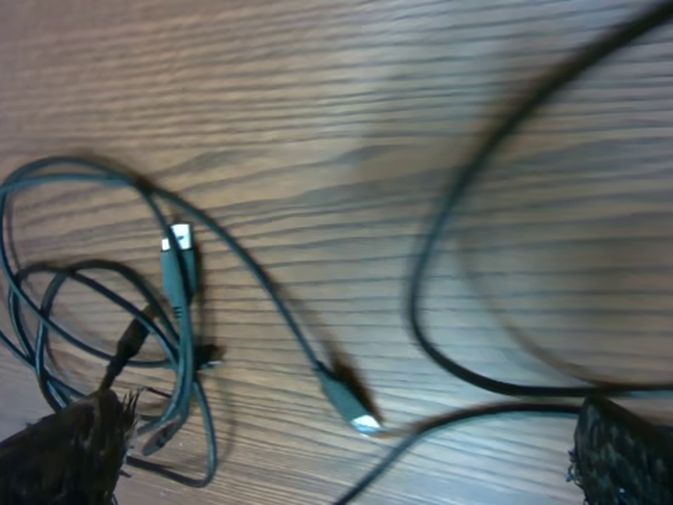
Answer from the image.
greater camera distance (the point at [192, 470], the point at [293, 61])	The point at [192, 470].
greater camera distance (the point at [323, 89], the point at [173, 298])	The point at [173, 298].
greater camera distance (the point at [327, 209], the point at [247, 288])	The point at [247, 288].
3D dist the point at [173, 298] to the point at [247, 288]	1.6 in.
